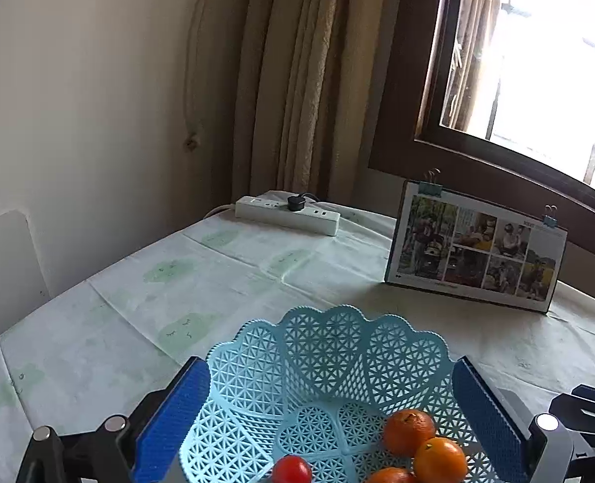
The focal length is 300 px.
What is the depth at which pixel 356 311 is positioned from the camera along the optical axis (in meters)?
0.249

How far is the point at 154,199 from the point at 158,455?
750mm

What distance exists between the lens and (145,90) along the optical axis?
58.2 centimetres

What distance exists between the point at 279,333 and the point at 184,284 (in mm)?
172

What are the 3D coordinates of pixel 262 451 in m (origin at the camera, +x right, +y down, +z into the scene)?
(-0.028, 0.144, 0.174)

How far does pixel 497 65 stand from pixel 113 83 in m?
1.097

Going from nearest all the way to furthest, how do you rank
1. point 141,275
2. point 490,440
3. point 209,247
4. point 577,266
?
point 490,440
point 141,275
point 209,247
point 577,266

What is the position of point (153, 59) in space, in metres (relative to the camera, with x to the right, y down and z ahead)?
(-0.344, -0.433, 0.561)

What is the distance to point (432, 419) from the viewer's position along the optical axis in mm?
192

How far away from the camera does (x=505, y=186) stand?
670 mm

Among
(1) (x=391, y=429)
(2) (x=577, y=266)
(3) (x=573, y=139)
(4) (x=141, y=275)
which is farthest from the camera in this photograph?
(3) (x=573, y=139)

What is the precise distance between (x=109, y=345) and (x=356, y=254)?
36.4 centimetres

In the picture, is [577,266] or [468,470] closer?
[468,470]

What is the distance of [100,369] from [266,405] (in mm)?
161

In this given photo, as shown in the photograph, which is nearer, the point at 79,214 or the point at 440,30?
the point at 79,214

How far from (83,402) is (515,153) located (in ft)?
3.506

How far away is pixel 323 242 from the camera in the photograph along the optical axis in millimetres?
488

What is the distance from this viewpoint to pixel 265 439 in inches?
7.25

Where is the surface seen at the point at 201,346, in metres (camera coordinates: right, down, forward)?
(-0.093, 0.097, 0.265)

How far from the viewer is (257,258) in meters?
0.421

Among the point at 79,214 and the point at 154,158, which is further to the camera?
the point at 154,158

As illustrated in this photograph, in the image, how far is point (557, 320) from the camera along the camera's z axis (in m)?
0.344

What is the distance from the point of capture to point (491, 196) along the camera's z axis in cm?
69.9
